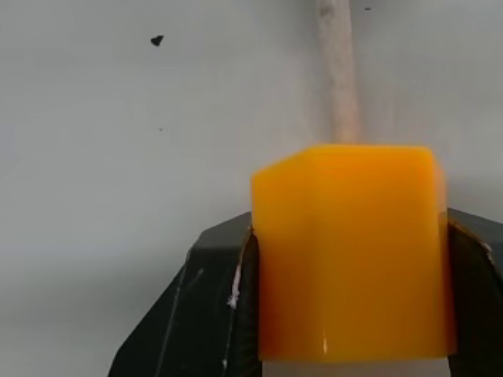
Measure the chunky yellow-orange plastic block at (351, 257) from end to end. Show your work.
Physical size ≈ 2.9 cm
Endpoints: (346, 146), (356, 360)
Size in pixels = sqrt((356 - 346)^2 + (360 - 146)^2) = 214 px
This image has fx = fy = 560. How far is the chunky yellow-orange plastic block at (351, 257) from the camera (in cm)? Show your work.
Distance from the camera = focal length * physical size / size in pixels = 560 * 2.9 / 214 = 7.6 cm
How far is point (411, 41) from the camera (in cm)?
11.2
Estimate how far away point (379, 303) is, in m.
0.07
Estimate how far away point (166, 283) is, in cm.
10.0
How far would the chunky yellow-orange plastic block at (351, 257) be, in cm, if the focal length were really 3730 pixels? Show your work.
Distance from the camera = focal length * physical size / size in pixels = 3730 * 2.9 / 214 = 50.5 cm
